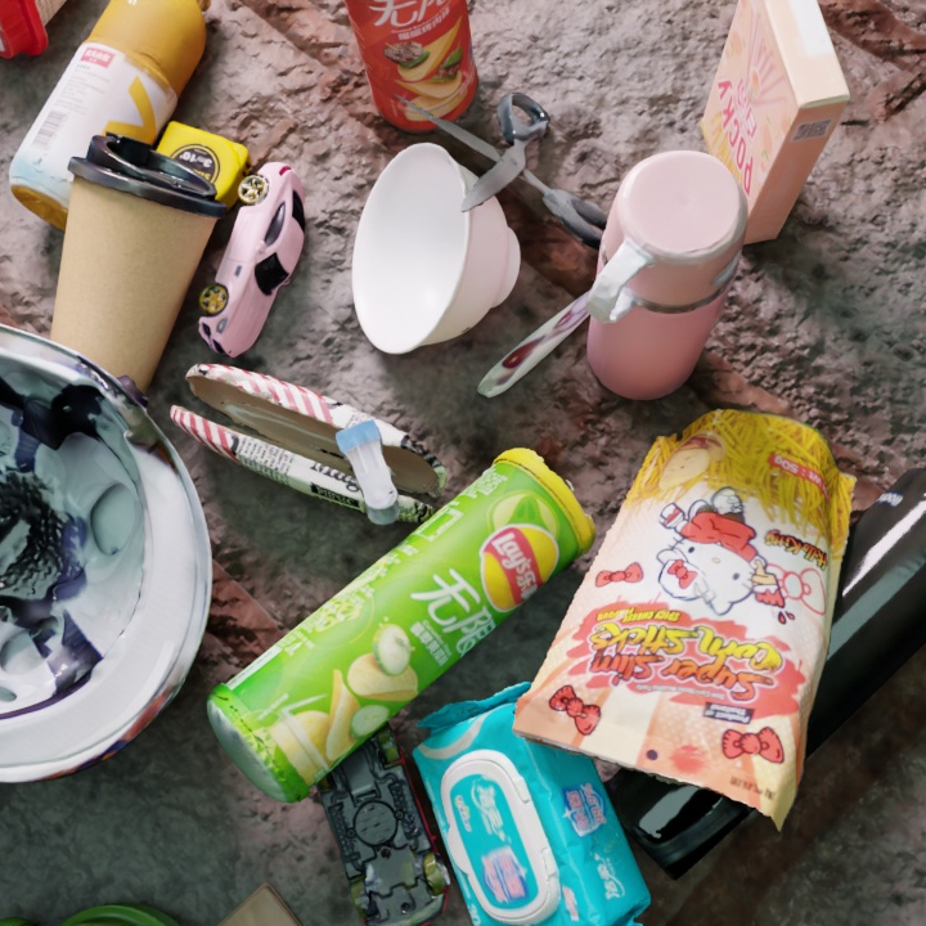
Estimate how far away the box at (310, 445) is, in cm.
67.4
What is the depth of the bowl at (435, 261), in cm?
68.2
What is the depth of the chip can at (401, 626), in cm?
61.7
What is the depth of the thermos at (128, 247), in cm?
68.8
